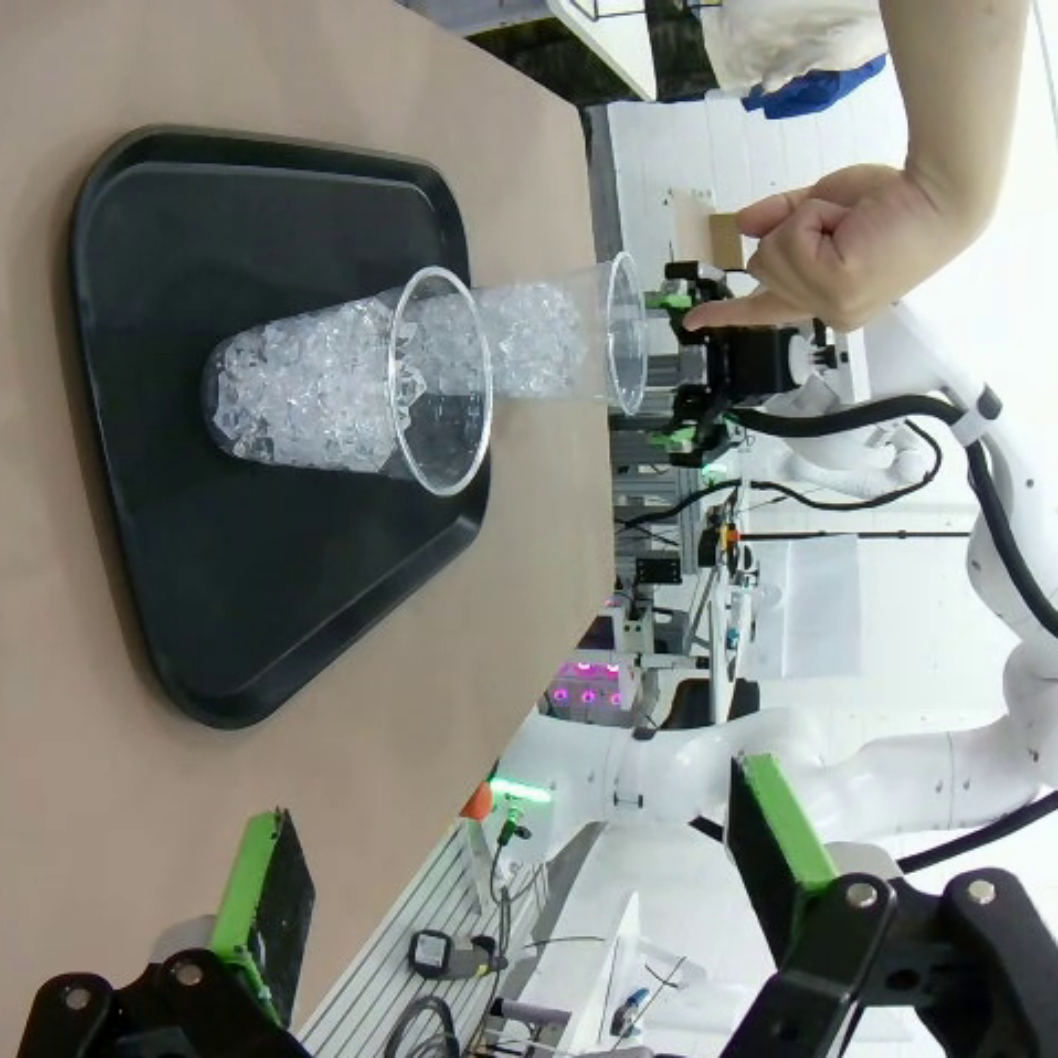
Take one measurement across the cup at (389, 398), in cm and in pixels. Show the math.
Real size ~ 12.2 cm
Endpoints: (231, 453), (488, 364)
Size in pixels = sqrt((488 - 231)**2 + (453 - 364)**2) = 272 px
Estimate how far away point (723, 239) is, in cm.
268.6
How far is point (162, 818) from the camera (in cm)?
31.5
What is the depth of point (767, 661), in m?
2.28
